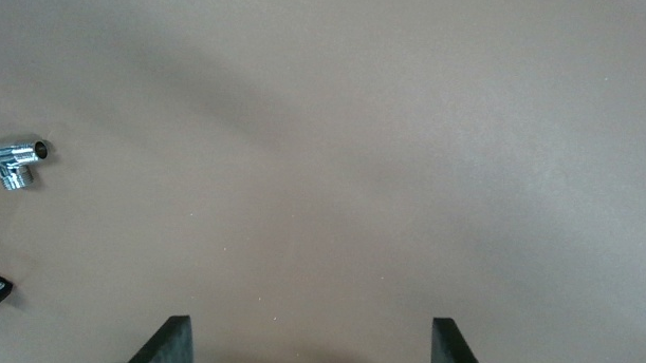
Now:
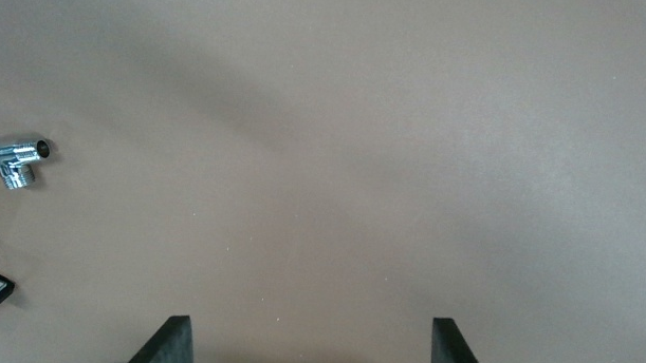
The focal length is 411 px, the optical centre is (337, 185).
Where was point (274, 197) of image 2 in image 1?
[271, 198]
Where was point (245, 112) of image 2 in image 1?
[242, 113]
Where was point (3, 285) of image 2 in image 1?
[1, 286]
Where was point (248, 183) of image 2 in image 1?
[245, 183]
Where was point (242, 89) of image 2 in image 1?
[239, 90]
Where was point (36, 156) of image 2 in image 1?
[34, 157]
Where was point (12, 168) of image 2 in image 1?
[10, 169]
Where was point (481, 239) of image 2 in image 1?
[476, 238]
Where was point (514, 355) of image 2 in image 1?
[509, 353]
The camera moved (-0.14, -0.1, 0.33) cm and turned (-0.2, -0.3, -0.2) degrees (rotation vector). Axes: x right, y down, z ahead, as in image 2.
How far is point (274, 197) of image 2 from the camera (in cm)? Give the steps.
Match in image 1: (271, 198)
Lens distortion: small
With the camera's turn undone = (271, 198) rotated by (0.2, 0.3, 0.2) degrees = (273, 196)
Disparity in x = 273 - 274 = -1 px, too small to triangulate
Depth ≈ 35.1 cm
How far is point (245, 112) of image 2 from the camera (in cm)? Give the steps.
Match in image 1: (242, 113)
Lens distortion: small
With the camera's turn undone = (242, 113) rotated by (0.2, 0.3, 0.2) degrees = (244, 111)
Disparity in x = 244 - 245 = -1 px, too small to triangulate
Depth ≈ 32.7 cm
